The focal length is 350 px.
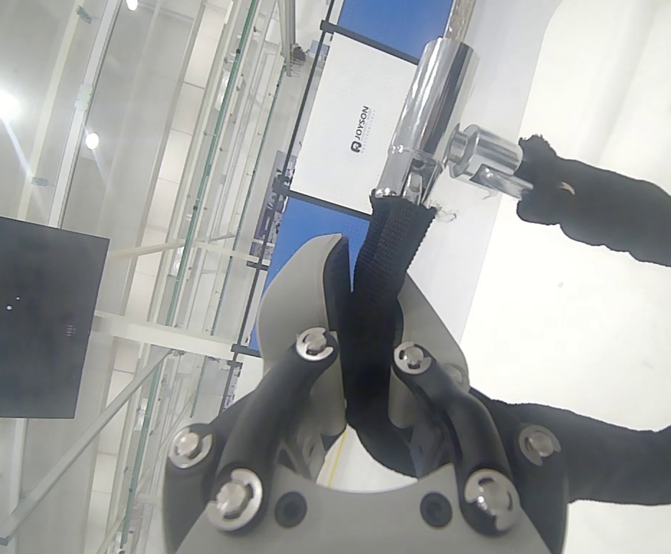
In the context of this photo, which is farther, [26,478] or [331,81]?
[26,478]

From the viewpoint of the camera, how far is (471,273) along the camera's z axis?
5.790ft

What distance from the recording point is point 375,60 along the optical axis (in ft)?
8.798

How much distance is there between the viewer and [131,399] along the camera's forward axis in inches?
208.83

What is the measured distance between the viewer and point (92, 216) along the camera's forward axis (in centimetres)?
452.2

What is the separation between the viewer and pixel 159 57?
4789mm

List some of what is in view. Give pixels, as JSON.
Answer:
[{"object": "chrome lock cylinder", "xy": [434, 98]}]

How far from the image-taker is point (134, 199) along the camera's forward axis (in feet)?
16.602

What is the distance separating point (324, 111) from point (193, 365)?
164.97 inches

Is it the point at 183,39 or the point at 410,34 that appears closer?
the point at 410,34

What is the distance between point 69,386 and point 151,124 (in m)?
3.610

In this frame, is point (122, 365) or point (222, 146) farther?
point (222, 146)

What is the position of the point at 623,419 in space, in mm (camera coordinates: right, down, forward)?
(248, 124, 267)

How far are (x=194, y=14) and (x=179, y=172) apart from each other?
231.9 cm

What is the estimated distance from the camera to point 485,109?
2111 millimetres

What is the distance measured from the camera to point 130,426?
5247 mm

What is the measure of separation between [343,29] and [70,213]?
12.433 ft

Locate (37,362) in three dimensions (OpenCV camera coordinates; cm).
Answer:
(-251.6, 72.4, 299.5)
